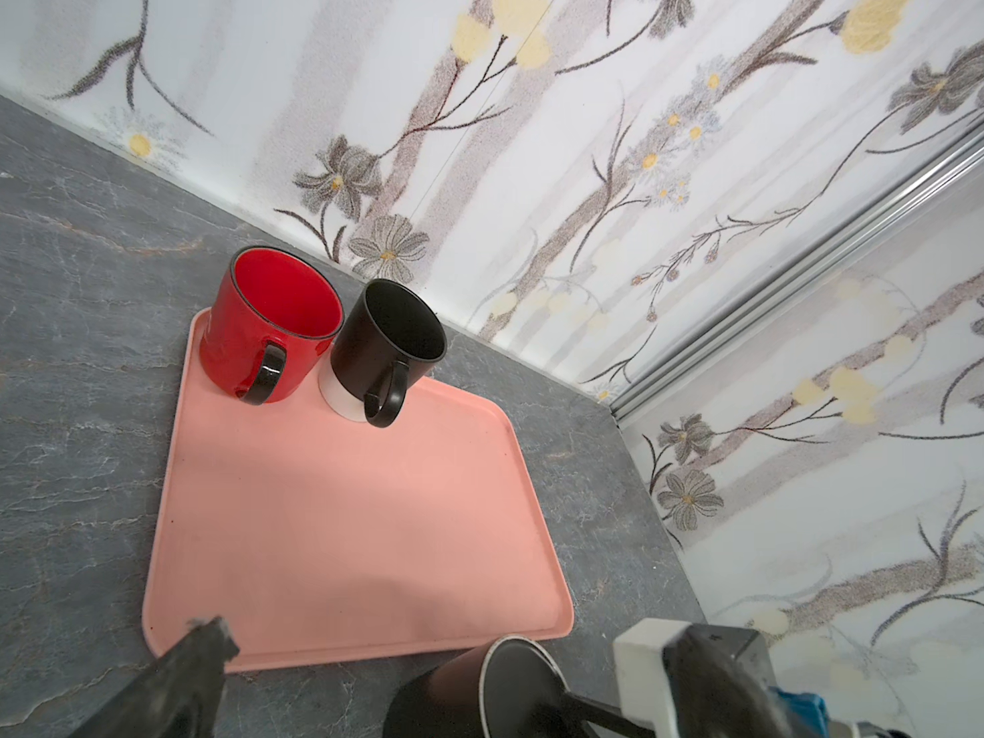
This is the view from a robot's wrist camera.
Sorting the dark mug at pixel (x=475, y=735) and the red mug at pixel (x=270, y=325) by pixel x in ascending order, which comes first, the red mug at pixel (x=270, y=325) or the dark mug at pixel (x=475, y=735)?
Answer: the red mug
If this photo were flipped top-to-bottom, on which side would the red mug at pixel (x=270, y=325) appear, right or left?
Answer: left
